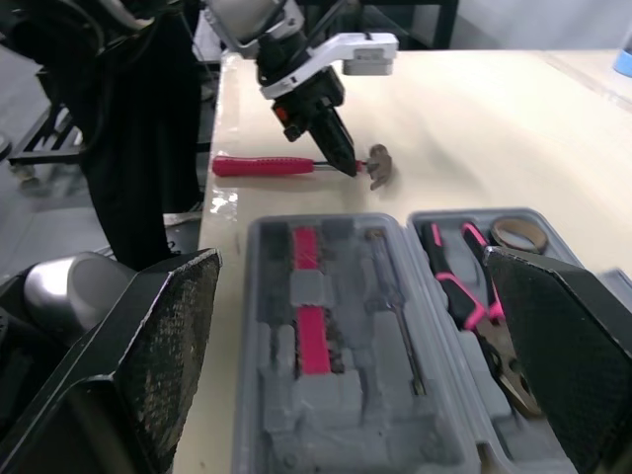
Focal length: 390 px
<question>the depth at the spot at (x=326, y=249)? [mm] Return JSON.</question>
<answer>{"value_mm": 296}</answer>
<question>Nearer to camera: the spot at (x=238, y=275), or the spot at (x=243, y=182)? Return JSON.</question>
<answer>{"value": "spot at (x=238, y=275)"}</answer>
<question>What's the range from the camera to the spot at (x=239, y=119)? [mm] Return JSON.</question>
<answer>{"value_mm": 489}</answer>
